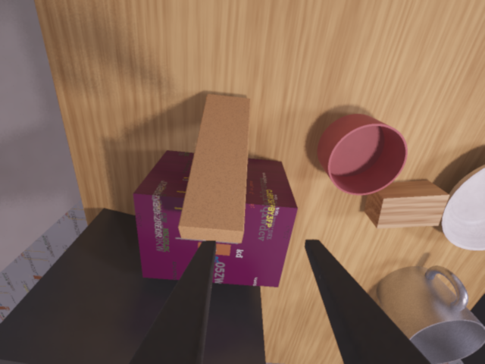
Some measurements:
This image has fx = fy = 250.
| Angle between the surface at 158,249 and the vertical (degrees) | 90 |
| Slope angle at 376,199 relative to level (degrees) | 90 |
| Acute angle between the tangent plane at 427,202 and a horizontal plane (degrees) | 0 |
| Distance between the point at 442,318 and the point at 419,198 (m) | 0.142 |
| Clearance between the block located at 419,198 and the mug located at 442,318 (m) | 0.072 |
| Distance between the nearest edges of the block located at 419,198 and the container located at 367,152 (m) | 0.018 |
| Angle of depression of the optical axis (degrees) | 62 |
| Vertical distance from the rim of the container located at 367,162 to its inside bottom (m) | 0.037 |
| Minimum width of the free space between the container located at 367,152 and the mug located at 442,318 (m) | 0.157 |
